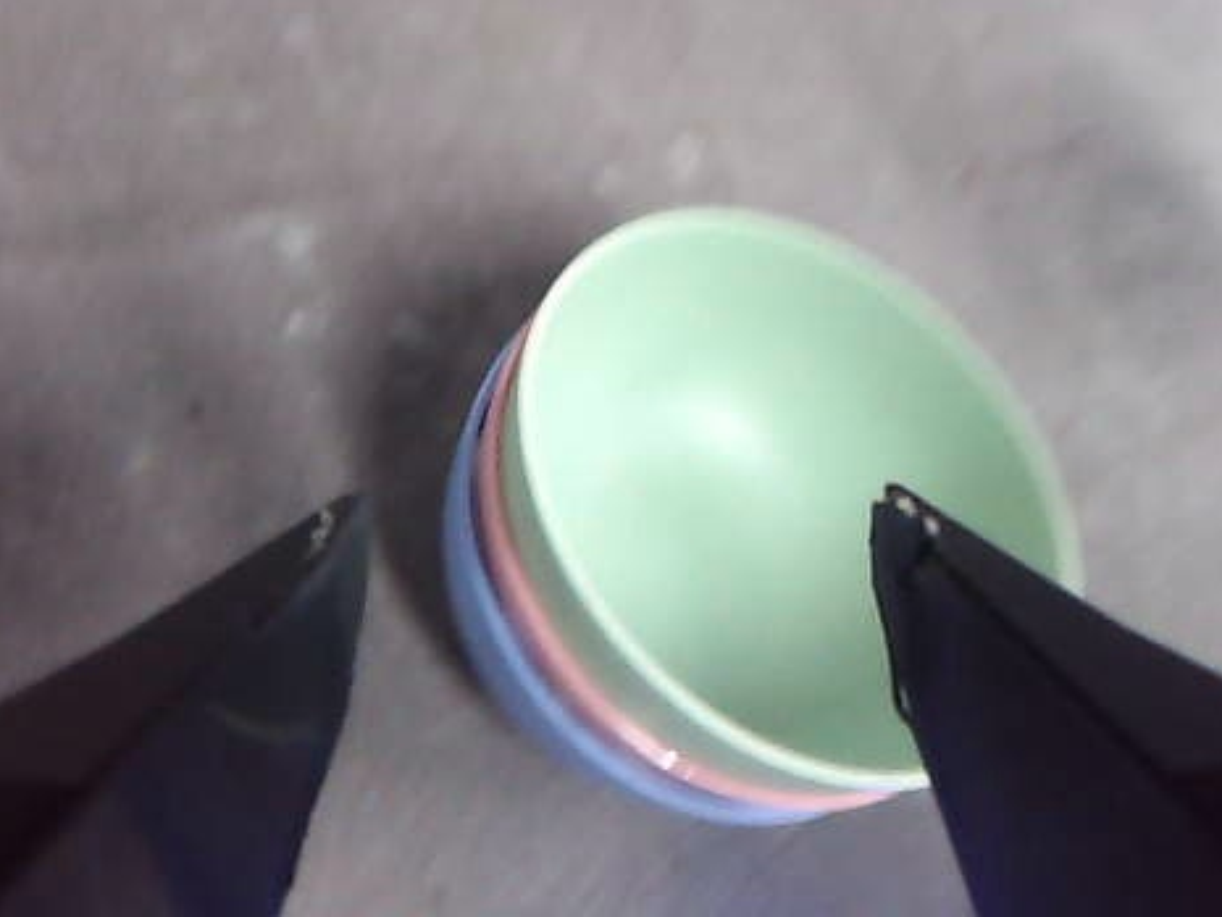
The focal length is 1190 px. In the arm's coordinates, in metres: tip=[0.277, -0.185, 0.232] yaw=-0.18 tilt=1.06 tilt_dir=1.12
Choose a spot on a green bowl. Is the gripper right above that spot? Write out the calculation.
Green bowl: pixel (779, 474)
Going straight down, the gripper lands at: (238, 891)
Error right in the image: about 0.136 m
Error up in the image: about 0.120 m
Image right, in the arm's axes = (cos(yaw), sin(yaw)) = (cos(-0.18), sin(-0.18)) = (0.984, -0.179)
Image up, in the arm's axes = (-sin(yaw), cos(yaw)) = (0.179, 0.984)
Move = error right * image right + error up * image up = 0.136 * (0.984, -0.179) + 0.120 * (0.179, 0.984) = (0.155, 0.094) m
Target = tip + move = (0.277, -0.185) + (0.155, 0.094) = (0.432, -0.091) m
Distance to move = sqrt(0.155^2 + 0.094^2) = 0.181 m
Lined up (within 0.02 m)? 0.181 >= 0.02, so no
